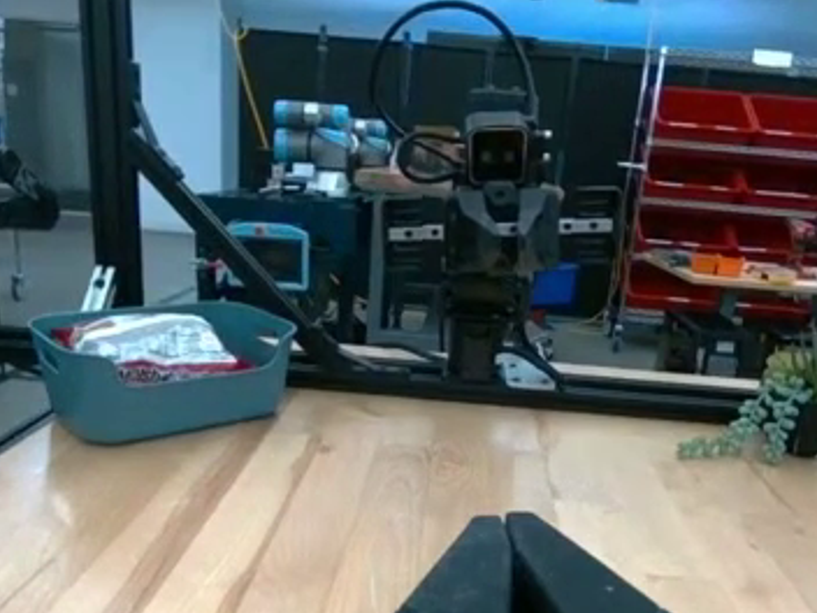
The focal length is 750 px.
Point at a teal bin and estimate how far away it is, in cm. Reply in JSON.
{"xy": [110, 412], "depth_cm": 57.6}
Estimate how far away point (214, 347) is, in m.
0.639
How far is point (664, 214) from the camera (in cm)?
372.1
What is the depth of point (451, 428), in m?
0.683
